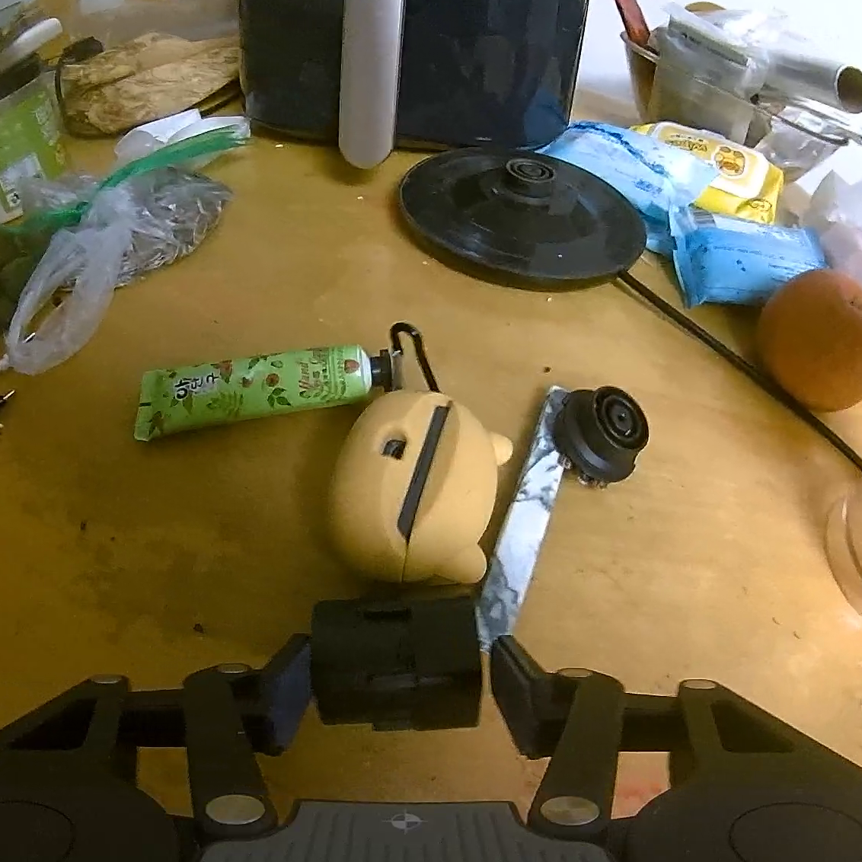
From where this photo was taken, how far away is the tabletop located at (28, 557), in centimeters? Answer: 20.0
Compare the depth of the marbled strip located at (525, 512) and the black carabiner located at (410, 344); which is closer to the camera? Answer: marbled strip
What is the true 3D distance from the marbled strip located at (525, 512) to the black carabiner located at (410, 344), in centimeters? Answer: 9.8
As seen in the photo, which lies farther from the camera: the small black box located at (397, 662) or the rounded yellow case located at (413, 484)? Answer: rounded yellow case
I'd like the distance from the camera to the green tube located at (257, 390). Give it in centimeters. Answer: 22.1
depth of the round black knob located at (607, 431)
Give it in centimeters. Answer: 20.8
